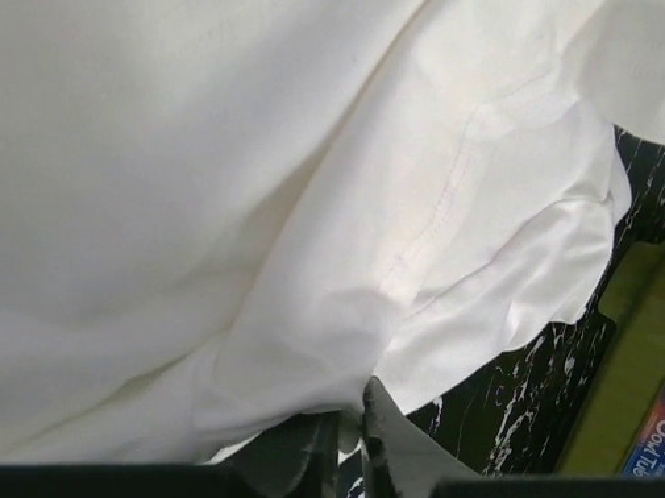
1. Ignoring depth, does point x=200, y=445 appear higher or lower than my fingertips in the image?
lower
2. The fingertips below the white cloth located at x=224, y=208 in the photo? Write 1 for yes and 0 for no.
1
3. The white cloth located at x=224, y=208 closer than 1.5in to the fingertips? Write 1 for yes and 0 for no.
0
